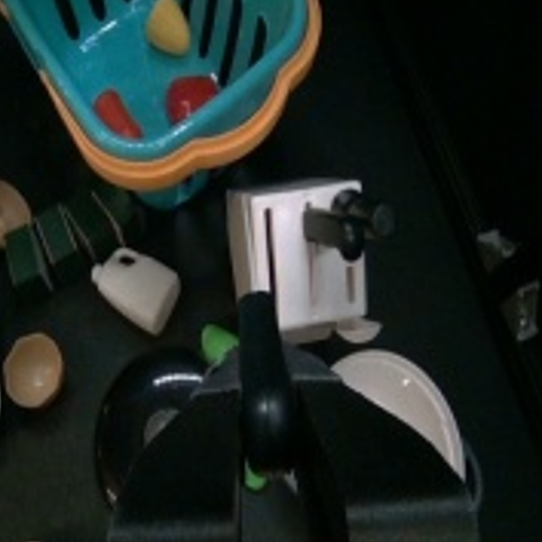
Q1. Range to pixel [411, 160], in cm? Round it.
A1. 49 centimetres

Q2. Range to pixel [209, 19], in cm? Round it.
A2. 47 centimetres

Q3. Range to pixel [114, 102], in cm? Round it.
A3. 44 centimetres

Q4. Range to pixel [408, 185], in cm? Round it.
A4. 48 centimetres

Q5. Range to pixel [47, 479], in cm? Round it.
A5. 36 centimetres

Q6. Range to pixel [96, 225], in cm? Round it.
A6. 39 centimetres

